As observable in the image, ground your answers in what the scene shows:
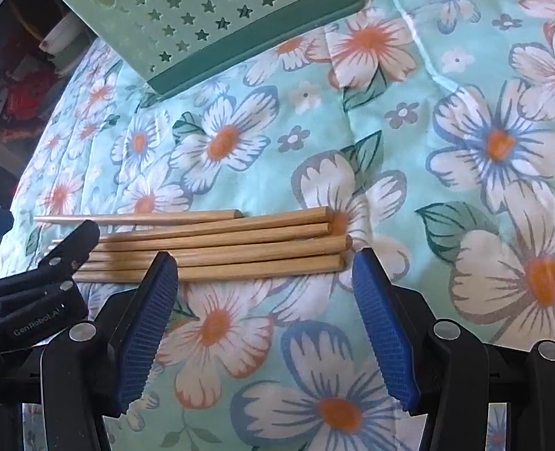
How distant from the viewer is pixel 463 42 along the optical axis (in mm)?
161

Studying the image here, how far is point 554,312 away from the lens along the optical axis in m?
0.10

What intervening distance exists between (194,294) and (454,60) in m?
0.17

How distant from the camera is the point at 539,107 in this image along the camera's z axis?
0.426 feet

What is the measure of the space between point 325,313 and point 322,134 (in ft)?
0.29

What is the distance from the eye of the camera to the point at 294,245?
15.2 centimetres

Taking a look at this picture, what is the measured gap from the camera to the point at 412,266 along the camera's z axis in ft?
0.42

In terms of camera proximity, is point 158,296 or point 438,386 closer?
point 438,386

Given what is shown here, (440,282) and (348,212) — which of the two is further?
(348,212)

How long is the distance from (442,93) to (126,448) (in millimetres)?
231

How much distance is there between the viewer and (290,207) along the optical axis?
165 millimetres

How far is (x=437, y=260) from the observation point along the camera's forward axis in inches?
4.93

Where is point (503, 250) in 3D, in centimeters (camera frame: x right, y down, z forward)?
(8.2, 1.2, 11.7)

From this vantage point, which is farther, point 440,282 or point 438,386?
point 440,282

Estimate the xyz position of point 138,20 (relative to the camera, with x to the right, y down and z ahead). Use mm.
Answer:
(-98, -141, 218)

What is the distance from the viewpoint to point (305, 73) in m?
0.19

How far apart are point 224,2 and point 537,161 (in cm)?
20.5

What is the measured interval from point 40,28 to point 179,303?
1072 mm

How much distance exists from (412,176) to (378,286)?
66 millimetres

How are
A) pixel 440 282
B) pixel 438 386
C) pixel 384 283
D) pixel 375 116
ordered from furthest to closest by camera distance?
pixel 375 116 → pixel 440 282 → pixel 384 283 → pixel 438 386

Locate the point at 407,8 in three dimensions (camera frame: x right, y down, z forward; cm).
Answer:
(8.0, -12.6, 18.3)

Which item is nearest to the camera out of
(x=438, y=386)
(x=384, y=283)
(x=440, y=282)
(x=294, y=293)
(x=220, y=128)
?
(x=438, y=386)

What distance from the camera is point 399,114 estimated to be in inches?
6.38
